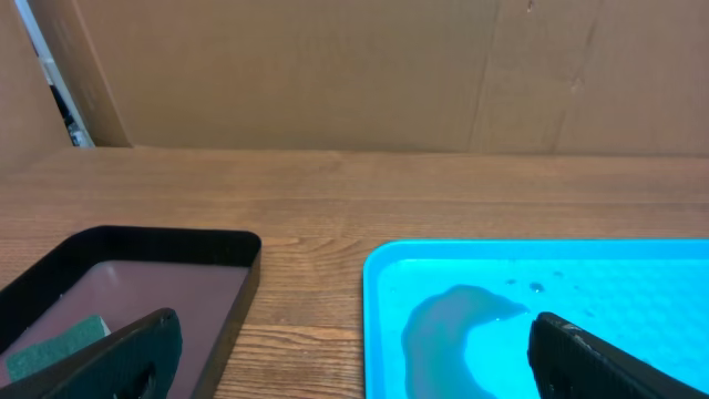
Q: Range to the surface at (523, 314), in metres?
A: About 0.307 metres from the camera.
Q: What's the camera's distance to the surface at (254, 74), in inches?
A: 22.4 inches.
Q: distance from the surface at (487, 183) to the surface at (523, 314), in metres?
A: That's roughly 0.247 metres.
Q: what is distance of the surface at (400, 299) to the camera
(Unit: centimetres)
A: The depth is 32.0 centimetres.
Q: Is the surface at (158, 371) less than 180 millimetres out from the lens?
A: Yes
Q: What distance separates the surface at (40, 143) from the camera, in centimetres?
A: The surface at (40, 143) sits about 60.7 centimetres away.
